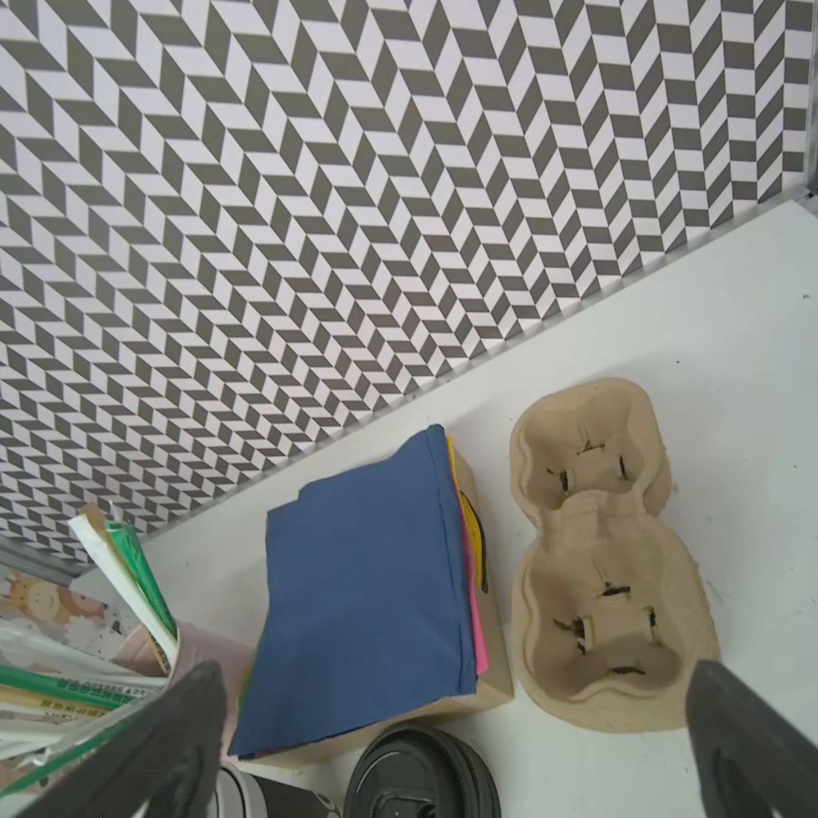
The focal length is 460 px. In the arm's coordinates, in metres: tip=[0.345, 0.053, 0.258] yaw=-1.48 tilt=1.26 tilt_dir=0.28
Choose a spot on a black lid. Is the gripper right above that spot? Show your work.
Black lid: at (421, 776)
Where the gripper would land: (659, 805)
Error right in the image ≈ -0.123 m
Error up in the image ≈ 0.014 m
Image right, in the arm's axes = (cos(yaw), sin(yaw)) = (cos(-1.48), sin(-1.48)) = (0.091, -0.996)
Image up, in the arm's axes = (-sin(yaw), cos(yaw)) = (0.996, 0.091)
Move = error right · image right + error up · image up = -0.123 · (0.091, -0.996) + 0.014 · (0.996, 0.091) = (0.003, 0.124) m
New position = tip + move = (0.345, 0.053) + (0.003, 0.124) = (0.348, 0.177) m
Distance to move = √(0.003² + 0.124²) = 0.124 m
Lined up (within 0.02 m)? 0.124 ≥ 0.02, so no
